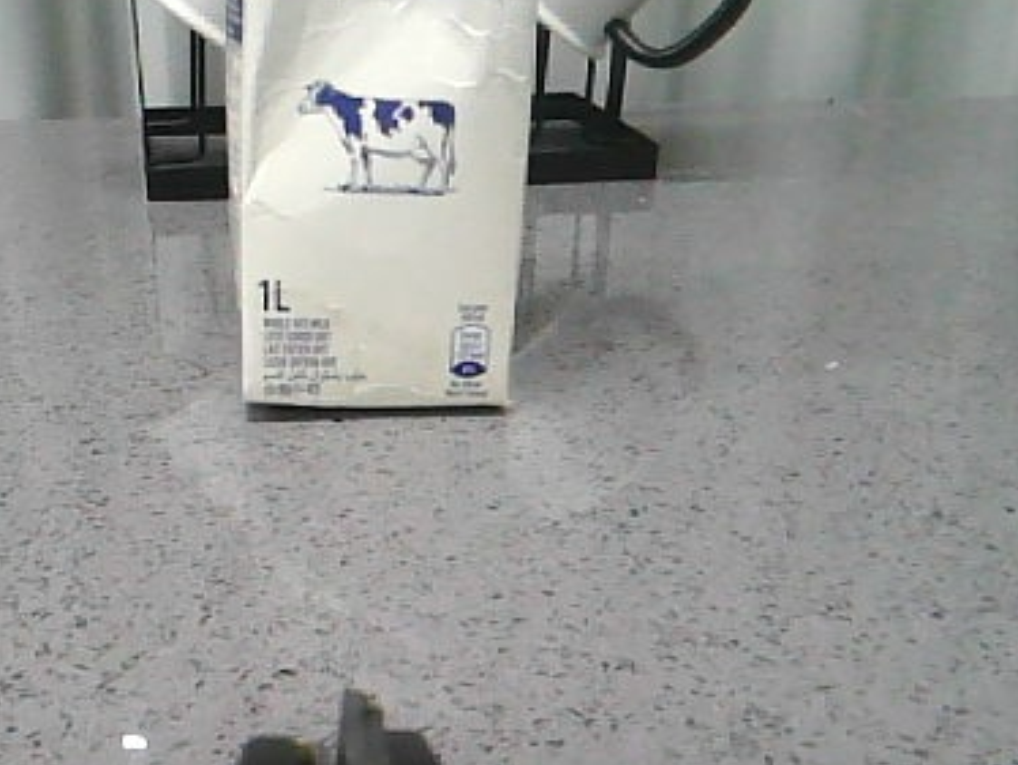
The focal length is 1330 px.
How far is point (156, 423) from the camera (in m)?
0.36
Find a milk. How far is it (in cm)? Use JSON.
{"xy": [382, 36], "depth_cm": 31.6}
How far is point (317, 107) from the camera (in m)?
0.32
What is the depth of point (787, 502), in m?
0.32
